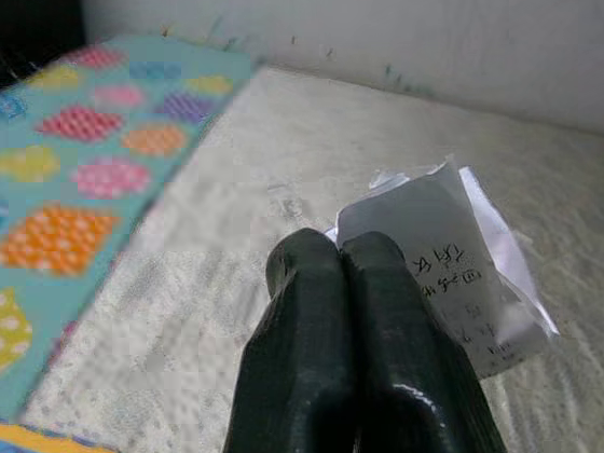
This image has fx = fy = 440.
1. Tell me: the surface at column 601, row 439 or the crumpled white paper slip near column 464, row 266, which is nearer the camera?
the crumpled white paper slip near column 464, row 266
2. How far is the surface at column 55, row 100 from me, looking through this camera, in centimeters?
91.8cm
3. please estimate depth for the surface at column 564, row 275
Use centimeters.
73.1cm
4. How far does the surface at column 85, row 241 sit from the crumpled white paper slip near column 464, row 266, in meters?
0.608m
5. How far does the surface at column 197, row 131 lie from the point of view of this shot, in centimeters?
91.4cm
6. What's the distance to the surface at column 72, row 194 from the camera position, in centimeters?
69.0cm
